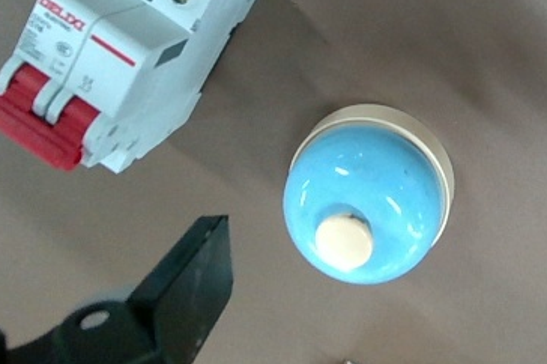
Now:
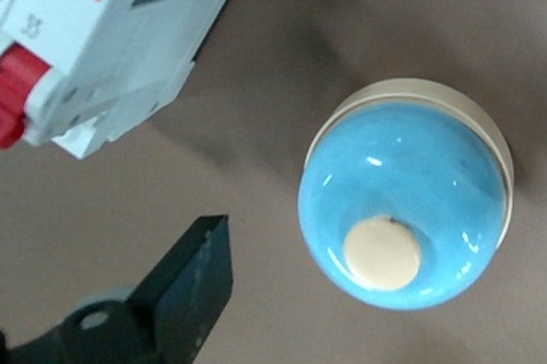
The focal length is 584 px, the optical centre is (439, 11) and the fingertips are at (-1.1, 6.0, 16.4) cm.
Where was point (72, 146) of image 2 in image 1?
[112, 165]
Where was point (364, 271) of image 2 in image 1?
[331, 255]
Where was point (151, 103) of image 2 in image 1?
[168, 127]
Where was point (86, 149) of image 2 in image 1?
[121, 166]
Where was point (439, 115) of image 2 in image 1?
[390, 135]
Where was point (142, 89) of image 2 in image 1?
[162, 119]
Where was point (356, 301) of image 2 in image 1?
[327, 277]
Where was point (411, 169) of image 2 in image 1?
[368, 177]
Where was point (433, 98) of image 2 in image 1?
[386, 121]
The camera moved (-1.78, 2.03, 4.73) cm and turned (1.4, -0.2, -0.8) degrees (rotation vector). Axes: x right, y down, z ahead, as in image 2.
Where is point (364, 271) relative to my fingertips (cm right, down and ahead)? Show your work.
In image 1: (331, 255)
Lens distortion: small
With the camera's turn undone = (331, 255) rotated by (-1.4, 0.2, 0.8) degrees = (328, 270)
Shift in x = 328 − 364 = -36 px
Pixels from centre = 328 − 439 = -111 px
Depth = (focal length × move right − pixels from centre × move ahead) / shift = (584 × (-1.78) − (-111) × 4.73) / (-36) = (-1039.52 − (-525.03)) / (-36) = -514.49 / (-36) = 14.3 cm
Right of the camera = (x − centre x) × depth / focal length = (364 − 439) × 14.3 / 584 = -1.8 cm
Down from the camera = (y − centre y) × depth / focal length = (271 − 11) × 14.3 / 584 = 6.4 cm
Offset = (right, down, depth) − fingertips = (-1.8, 6.4, 14.3) − (-1.1, 6.0, 16.4) = (-0.7, 0.4, -2.1) cm
Between the fingers? yes
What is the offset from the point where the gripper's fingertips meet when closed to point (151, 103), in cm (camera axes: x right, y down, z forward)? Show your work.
In image 1: (168, 127)
Lens distortion: small
With the camera's turn undone = (168, 127) rotated by (-1.4, 0.2, 0.8) degrees = (167, 138)
Shift in y = 138 − 103 = 35 px
Pixels from centre = 138 − 11 = 127 px
Depth = (focal length × move down − pixels from centre × move ahead) / shift = (584 × 2.03 − 127 × 4.73) / 35 = (1185.52 − 600.71) / 35 = 584.81 / 35 = 16.7 cm
Right of the camera = (x − centre x) × depth / focal length = (151 − 439) × 16.7 / 584 = -8.2 cm
Down from the camera = (y − centre y) × depth / focal length = (103 − 11) × 16.7 / 584 = 2.6 cm
Offset = (right, down, depth) − fingertips = (-8.2, 2.6, 16.7) − (-1.1, 6.0, 16.4) = (-7.1, -3.4, 0.3) cm
Between the fingers? no
